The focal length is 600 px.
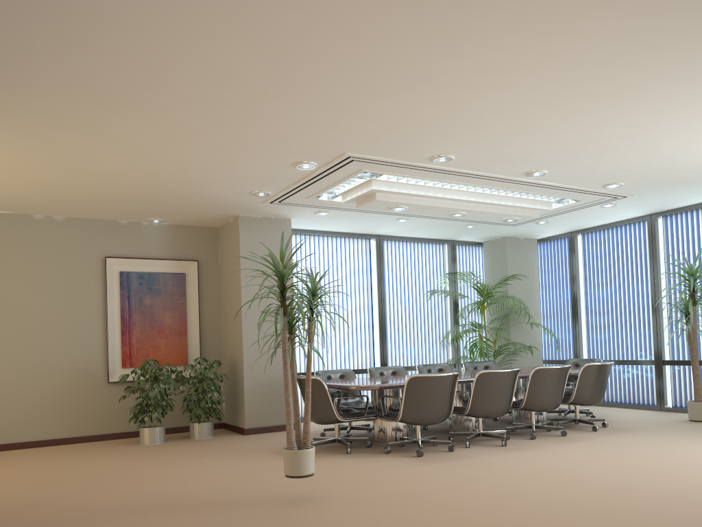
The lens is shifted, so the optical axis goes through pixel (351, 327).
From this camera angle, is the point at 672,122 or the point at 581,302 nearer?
the point at 672,122

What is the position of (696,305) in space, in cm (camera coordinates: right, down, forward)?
(457, -29, 801)

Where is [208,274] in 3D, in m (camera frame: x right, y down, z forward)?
(-2.14, -0.81, 9.08)

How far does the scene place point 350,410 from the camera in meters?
7.20

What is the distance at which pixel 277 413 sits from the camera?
28.0ft

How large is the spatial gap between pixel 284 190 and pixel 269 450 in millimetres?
3048

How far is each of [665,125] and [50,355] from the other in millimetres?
7569

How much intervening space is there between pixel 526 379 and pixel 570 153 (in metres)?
3.29

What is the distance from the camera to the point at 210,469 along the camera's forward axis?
6004 millimetres

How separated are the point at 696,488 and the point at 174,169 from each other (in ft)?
18.0

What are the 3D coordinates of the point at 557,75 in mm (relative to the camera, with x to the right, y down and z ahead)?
(1471, -1798, 4317)

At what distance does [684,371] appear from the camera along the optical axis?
9.10 m

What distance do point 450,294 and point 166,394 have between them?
5488 millimetres

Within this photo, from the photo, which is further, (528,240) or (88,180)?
(528,240)

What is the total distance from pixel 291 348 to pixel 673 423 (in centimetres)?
598

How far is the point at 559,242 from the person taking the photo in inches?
436

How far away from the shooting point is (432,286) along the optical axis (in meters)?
11.0

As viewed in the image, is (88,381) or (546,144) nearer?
(546,144)

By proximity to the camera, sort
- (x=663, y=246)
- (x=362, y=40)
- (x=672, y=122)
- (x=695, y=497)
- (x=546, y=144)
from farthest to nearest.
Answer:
(x=663, y=246) > (x=546, y=144) > (x=672, y=122) > (x=695, y=497) > (x=362, y=40)

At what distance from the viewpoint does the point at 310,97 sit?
4527 millimetres

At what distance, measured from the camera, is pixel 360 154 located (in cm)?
592

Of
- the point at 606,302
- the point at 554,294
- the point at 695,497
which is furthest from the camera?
the point at 554,294

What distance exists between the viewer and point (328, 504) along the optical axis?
449 cm
